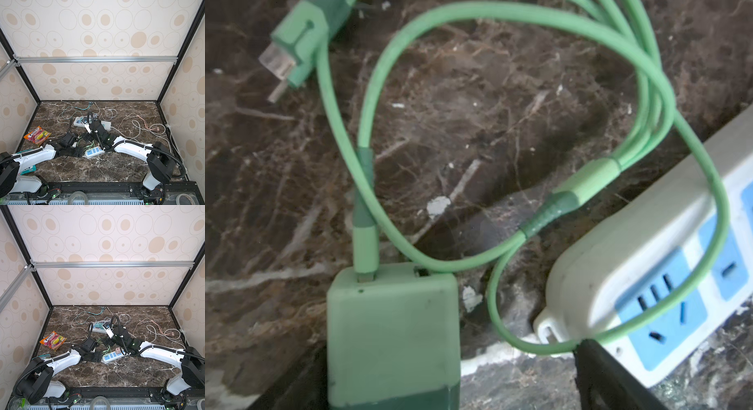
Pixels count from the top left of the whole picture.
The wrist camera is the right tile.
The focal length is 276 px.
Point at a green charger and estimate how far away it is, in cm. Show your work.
Position in the image: (392, 351)
Edges: (327, 354), (460, 349)
Apparent size = √((460 - 327)² + (354 - 349)²) = 133 px
Physical size ≈ 3.8 cm
Depth = focal length × physical size / apparent size = 276 × 3.8 / 133 = 7.9 cm
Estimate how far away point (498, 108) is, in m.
0.11
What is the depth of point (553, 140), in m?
0.12
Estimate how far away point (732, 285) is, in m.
0.11
